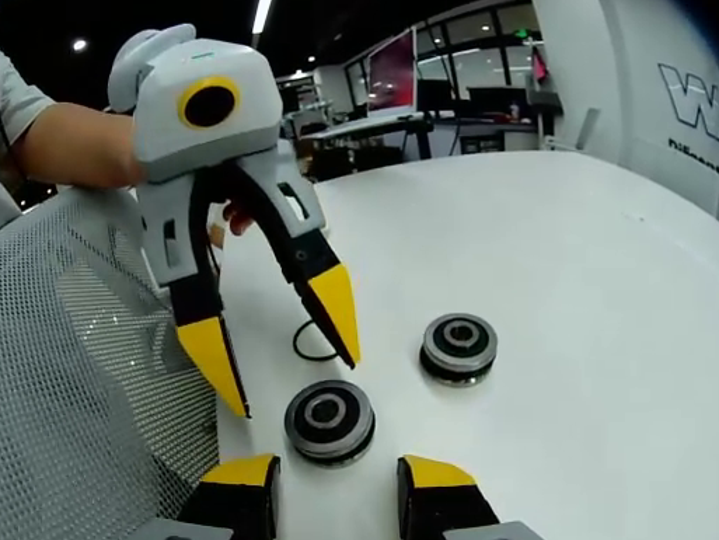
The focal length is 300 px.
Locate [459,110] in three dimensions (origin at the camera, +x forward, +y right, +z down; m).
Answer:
(2.224, 0.875, -1.415)

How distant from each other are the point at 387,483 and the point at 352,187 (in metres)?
0.471

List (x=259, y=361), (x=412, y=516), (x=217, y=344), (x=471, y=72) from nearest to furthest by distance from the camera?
1. (x=412, y=516)
2. (x=217, y=344)
3. (x=259, y=361)
4. (x=471, y=72)

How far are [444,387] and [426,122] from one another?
69.4cm

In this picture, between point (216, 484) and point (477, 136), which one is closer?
point (216, 484)

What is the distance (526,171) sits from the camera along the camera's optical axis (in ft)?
1.689

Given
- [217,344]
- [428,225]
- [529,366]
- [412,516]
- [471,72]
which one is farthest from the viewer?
[471,72]

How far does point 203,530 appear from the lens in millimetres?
43

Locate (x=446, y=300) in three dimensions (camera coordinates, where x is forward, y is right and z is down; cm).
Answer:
(20.9, 6.3, 2.1)

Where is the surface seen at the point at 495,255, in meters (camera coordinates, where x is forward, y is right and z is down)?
(0.252, 0.124, -0.016)

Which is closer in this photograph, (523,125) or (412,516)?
(412,516)

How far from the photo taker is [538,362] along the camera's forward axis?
0.484 ft

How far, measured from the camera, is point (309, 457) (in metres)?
0.119

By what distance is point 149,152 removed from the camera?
0.330ft

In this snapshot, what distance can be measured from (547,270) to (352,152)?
110.56 inches

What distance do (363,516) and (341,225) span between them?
30.9 cm

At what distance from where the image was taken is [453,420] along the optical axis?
12.8cm

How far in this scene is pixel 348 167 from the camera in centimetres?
291.1

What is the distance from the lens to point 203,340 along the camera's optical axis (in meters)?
0.112

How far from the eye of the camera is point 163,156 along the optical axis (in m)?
0.107

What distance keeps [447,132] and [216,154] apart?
1.903 metres

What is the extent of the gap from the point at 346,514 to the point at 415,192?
0.413 meters
